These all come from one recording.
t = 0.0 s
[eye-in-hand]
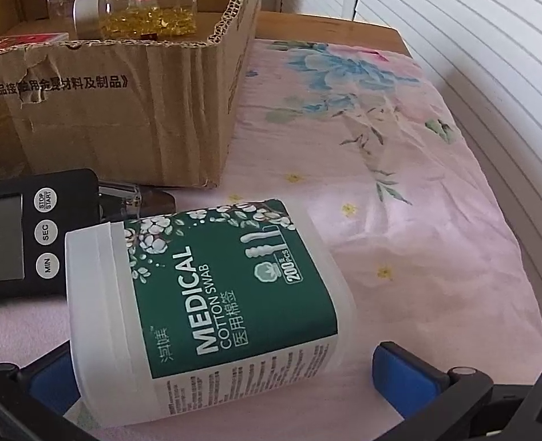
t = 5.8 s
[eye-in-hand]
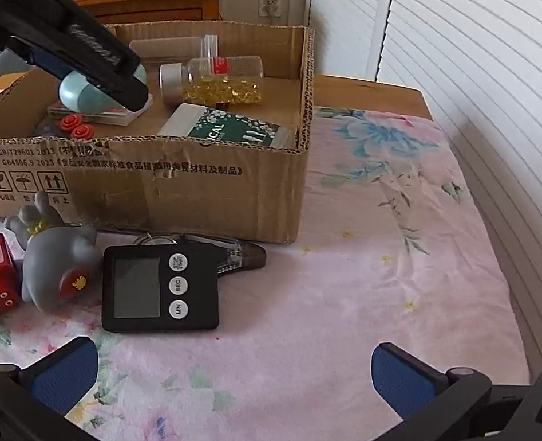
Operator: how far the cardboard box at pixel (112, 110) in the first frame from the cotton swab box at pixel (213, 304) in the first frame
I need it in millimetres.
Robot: 100 millimeters
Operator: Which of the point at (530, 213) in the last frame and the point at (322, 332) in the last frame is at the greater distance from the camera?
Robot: the point at (530, 213) in the last frame
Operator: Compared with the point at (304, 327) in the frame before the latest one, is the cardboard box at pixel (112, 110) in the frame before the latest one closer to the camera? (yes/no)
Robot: no
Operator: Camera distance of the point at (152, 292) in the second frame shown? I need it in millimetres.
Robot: 237 millimeters
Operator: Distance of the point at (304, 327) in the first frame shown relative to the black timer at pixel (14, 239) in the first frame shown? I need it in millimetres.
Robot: 125 millimeters
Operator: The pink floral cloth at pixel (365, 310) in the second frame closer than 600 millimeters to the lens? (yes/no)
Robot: yes
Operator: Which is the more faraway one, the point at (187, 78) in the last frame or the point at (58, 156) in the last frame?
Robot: the point at (187, 78) in the last frame
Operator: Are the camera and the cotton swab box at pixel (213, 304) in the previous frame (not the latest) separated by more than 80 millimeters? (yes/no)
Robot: yes
